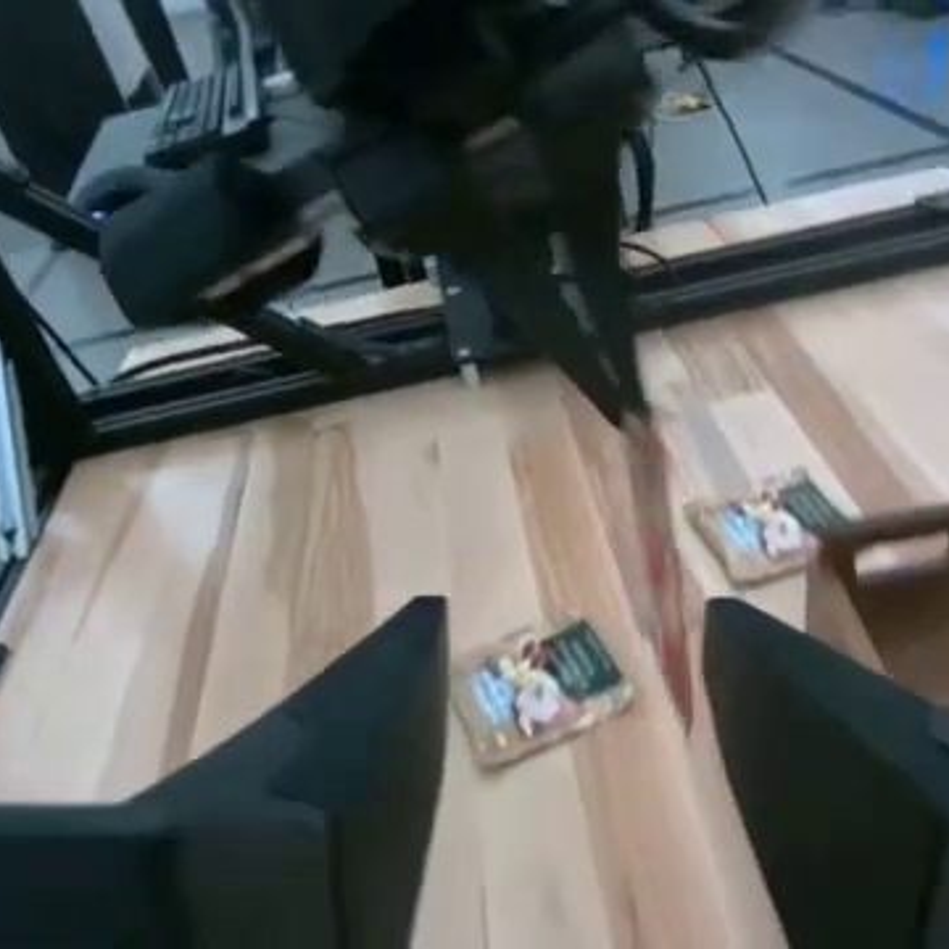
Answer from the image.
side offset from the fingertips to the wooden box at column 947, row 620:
18 centimetres right.
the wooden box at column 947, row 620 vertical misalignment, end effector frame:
13 centimetres down.
